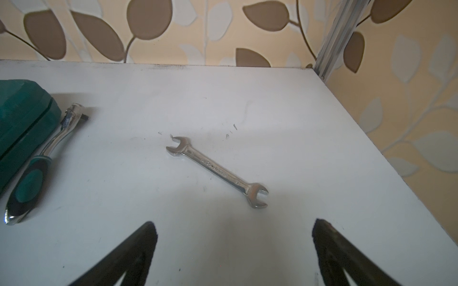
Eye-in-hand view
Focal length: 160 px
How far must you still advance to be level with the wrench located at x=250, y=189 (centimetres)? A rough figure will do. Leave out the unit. 8
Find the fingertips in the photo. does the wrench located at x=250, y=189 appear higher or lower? higher
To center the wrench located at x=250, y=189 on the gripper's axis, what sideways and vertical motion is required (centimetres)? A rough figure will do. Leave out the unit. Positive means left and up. [-2, -4]
